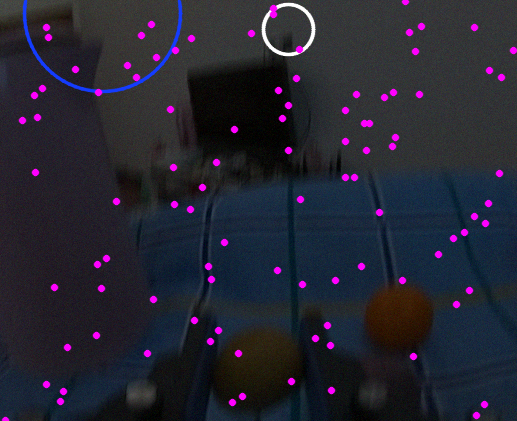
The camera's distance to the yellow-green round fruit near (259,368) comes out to 0.10 m.
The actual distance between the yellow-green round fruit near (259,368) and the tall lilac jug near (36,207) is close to 0.17 m.
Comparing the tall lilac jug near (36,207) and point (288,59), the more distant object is point (288,59).
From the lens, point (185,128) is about 2.36 m away.
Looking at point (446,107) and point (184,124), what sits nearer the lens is point (446,107).
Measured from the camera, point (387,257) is 0.29 m away.
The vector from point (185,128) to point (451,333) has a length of 2.31 m.
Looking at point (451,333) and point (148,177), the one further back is point (148,177).
